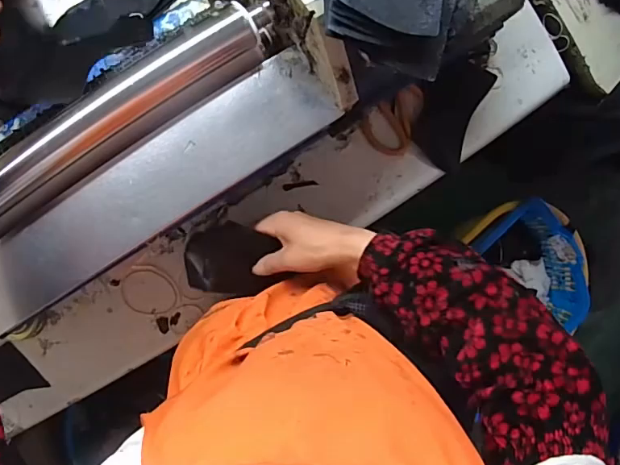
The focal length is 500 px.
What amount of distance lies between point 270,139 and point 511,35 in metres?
0.470

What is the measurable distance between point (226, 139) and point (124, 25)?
9.30 inches

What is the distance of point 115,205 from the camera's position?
445 millimetres

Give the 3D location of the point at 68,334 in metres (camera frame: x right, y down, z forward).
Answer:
(-0.319, 0.138, 0.596)

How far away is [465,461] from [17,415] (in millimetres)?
633

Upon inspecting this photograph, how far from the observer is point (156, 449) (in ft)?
0.760

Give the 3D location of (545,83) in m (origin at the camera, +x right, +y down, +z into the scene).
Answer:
(0.388, -0.232, 0.703)

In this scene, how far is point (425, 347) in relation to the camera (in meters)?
0.423

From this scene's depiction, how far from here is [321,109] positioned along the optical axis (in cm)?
47.6

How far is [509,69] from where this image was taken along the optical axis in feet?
2.243

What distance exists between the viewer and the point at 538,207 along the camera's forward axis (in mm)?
1228

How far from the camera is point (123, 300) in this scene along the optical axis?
61.3cm

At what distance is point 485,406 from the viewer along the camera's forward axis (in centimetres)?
35.3

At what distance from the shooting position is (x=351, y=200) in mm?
656

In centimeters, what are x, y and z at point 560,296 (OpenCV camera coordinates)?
(72.9, 16.8, 127.9)
